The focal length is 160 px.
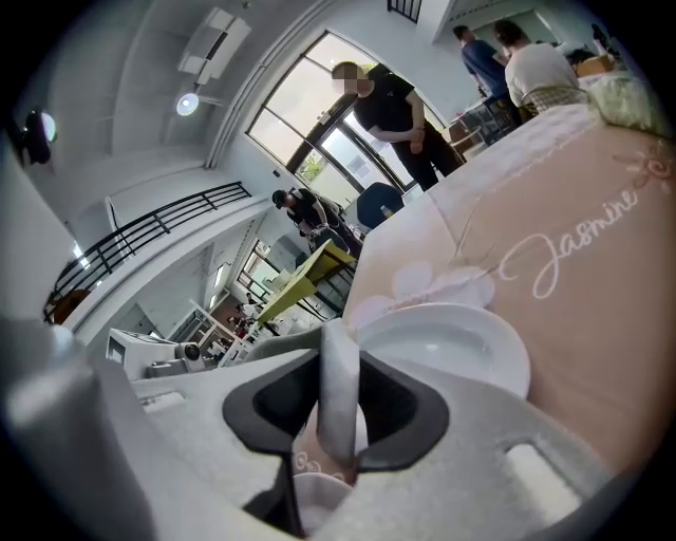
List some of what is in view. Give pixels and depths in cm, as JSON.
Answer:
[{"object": "pale strip", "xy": [337, 390], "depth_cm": 7.2}]

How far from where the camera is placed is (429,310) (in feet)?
0.41

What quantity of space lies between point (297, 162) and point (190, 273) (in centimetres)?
392.3

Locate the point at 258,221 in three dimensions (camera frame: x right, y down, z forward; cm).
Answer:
(-243.2, -148.5, 441.2)

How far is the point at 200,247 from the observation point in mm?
2585

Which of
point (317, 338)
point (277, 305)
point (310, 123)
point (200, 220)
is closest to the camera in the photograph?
point (317, 338)

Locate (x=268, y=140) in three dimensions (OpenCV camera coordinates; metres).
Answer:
(-1.889, -3.528, 3.396)

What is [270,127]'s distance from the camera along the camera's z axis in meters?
3.20

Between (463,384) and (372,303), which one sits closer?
(463,384)

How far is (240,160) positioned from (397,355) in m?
5.57

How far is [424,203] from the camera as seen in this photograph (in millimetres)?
321

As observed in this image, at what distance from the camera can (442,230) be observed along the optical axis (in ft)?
0.68

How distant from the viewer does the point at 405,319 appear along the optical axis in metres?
0.14

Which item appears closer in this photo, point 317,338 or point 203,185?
point 317,338

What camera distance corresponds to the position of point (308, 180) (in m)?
3.94

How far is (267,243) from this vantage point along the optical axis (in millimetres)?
4864

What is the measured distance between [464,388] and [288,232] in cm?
484.9

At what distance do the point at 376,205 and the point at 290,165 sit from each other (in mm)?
3681
